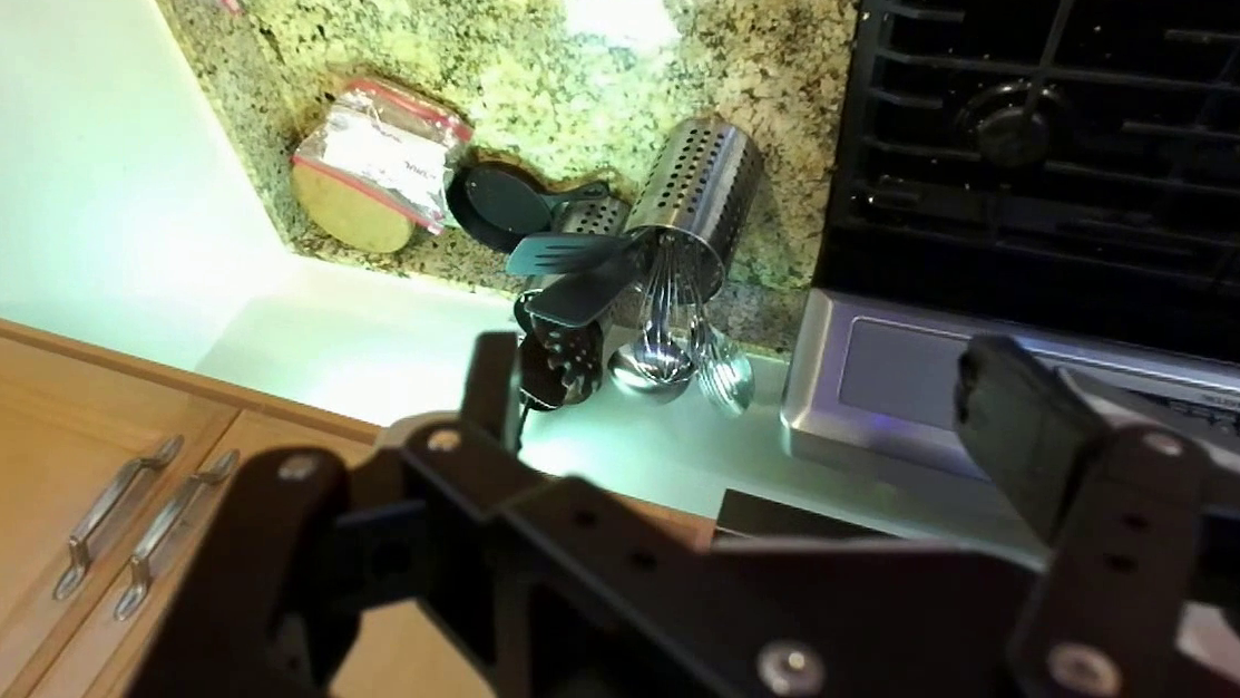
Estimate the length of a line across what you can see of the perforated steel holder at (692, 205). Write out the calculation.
True size ≈ 11.0 cm
Opposite edges: (651, 176), (742, 223)
Size in the image = √((742 − 651)² + (223 − 176)²) = 102 px
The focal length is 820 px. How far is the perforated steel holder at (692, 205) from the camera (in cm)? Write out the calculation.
Distance from the camera = focal length × true size / size in the image = 820 × 11.0 / 102 = 88.4 cm
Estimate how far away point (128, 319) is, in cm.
103.0
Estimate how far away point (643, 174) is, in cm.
102.2
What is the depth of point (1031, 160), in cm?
81.0
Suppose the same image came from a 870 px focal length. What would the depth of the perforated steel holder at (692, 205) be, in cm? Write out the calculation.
Distance from the camera = focal length × true size / size in the image = 870 × 11.0 / 102 = 93.8 cm
